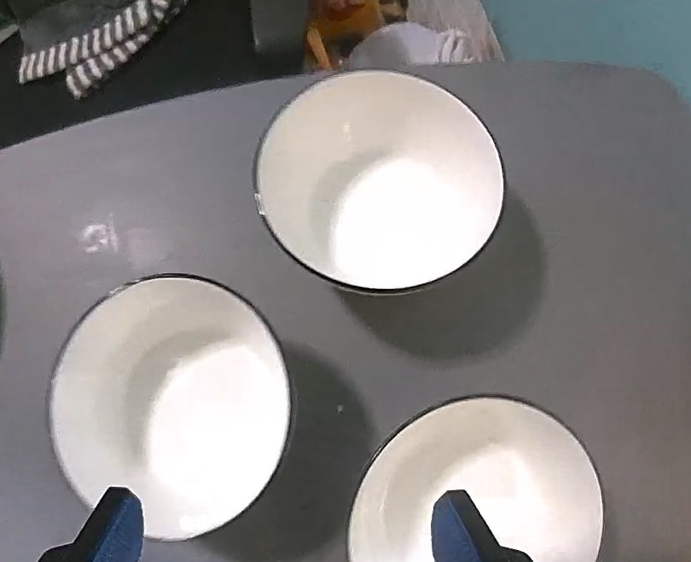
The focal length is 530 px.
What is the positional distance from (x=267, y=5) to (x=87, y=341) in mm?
319

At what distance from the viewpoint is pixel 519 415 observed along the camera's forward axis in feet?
0.68

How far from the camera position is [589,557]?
0.606 feet

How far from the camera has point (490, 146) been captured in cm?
22.4

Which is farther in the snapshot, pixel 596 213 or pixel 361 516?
pixel 596 213

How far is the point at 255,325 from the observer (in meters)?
0.22

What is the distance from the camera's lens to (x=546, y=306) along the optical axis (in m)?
0.27

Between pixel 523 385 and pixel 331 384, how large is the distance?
99 millimetres

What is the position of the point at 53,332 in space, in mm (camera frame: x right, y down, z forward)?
(-166, 25, 266)

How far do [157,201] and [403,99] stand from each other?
0.481ft

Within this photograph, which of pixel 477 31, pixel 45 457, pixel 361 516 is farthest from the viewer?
pixel 477 31

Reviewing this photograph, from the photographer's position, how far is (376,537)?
20.2cm

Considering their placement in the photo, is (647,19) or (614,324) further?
(647,19)

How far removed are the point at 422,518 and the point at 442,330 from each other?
93 millimetres

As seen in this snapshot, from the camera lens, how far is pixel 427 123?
0.24 metres

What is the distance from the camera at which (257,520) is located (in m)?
0.24

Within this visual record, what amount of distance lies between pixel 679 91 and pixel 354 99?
250 millimetres

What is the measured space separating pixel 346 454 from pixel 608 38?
0.41 metres

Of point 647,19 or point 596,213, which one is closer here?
point 596,213

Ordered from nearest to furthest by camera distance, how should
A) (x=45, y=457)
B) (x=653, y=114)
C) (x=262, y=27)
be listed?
(x=45, y=457), (x=653, y=114), (x=262, y=27)

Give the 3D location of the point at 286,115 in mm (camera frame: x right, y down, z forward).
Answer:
(-26, -78, 236)

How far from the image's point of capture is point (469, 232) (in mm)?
233

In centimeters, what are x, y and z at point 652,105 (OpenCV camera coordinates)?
(20.9, -12.6, 30.1)
